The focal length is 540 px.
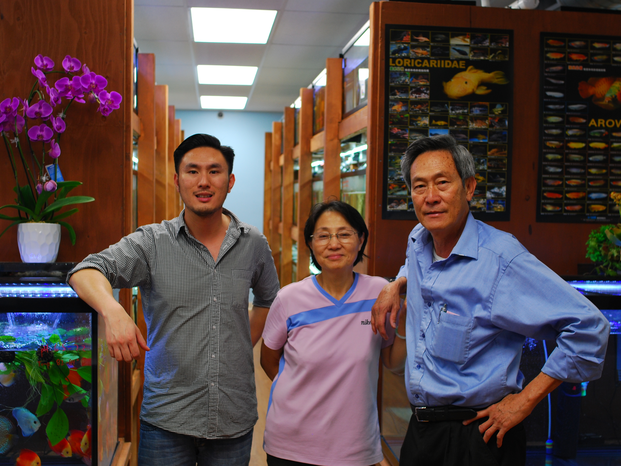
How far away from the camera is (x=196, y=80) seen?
7812mm

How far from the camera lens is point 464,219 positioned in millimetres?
1532

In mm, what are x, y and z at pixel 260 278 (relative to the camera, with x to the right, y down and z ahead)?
(-180, 165, 1953)

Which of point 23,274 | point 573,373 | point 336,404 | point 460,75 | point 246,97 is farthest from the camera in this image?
point 246,97

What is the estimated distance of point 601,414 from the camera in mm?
2230

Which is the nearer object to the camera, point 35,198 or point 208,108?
point 35,198

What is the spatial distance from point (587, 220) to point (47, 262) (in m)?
2.80

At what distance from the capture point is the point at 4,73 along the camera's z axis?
2.51 m

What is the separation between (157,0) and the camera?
4.64m

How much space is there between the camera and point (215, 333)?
1708mm

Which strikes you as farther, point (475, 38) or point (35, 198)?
point (475, 38)

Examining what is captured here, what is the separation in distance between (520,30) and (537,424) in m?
2.07

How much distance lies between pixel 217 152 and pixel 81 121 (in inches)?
43.9

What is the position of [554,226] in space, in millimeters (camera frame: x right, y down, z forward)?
(1385, -35, 3009)

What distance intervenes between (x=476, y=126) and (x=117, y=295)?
6.71ft

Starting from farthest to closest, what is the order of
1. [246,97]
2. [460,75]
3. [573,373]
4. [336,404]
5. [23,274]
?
[246,97] → [460,75] → [23,274] → [336,404] → [573,373]

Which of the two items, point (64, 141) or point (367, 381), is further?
point (64, 141)

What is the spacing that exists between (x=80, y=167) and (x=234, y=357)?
1384 mm

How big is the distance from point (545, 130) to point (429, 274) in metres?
1.89

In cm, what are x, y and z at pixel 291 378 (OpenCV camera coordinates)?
(-6, 45, 167)

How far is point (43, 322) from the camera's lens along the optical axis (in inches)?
72.9

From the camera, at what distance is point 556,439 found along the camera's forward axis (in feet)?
7.22

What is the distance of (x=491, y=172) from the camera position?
2955mm
